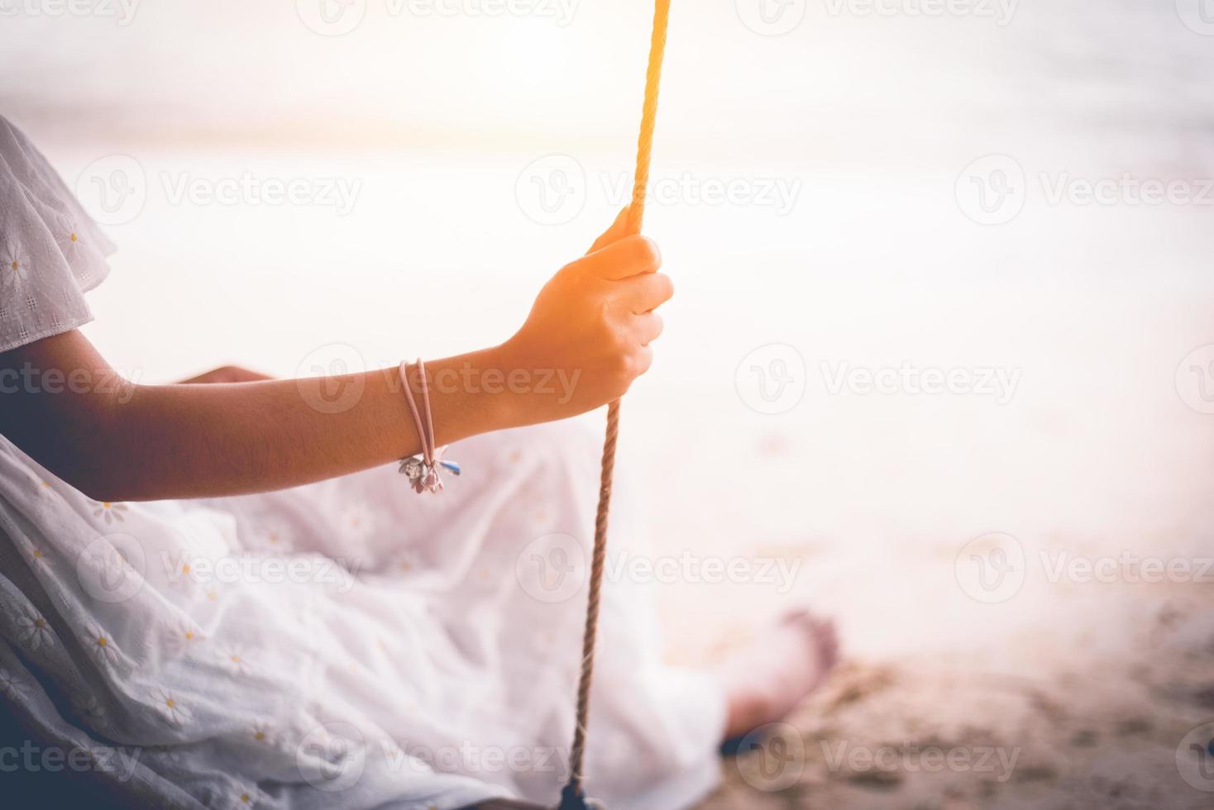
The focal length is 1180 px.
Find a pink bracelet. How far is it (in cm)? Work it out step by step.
Position in the image: (427, 433)
Edges: (418, 358), (430, 491)
Apparent size = √((430 - 418)² + (491 - 358)²) = 134 px
Physical size ≈ 7.0 cm
Distance from the camera = focal length × physical size / apparent size = 1180 × 7.0 / 134 = 61.6 cm
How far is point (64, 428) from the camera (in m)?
0.577
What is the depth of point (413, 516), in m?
0.820
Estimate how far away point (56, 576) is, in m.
0.636
